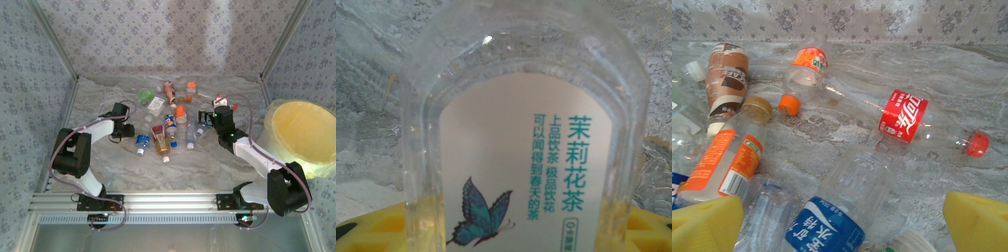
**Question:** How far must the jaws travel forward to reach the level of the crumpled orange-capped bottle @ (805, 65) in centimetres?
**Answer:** Approx. 25.9 centimetres

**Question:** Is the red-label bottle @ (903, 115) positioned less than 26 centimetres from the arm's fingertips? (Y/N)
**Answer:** Y

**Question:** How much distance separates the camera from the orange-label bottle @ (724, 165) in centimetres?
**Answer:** Approx. 21.0 centimetres

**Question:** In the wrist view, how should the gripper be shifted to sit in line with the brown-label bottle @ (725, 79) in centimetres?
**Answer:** 17.2 centimetres to the left and 0.6 centimetres up

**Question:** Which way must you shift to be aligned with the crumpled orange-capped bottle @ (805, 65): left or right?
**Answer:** Left

